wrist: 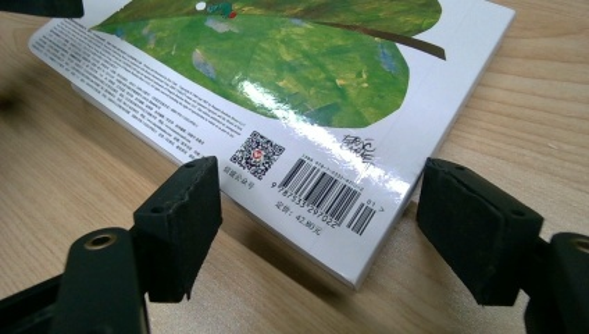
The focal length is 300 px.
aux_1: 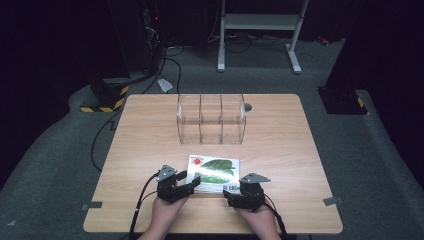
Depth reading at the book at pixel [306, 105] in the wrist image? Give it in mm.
About 102 mm
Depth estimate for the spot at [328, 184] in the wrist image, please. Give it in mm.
About 91 mm
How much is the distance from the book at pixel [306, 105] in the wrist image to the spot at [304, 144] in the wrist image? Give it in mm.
About 14 mm
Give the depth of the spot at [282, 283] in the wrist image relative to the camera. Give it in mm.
About 103 mm
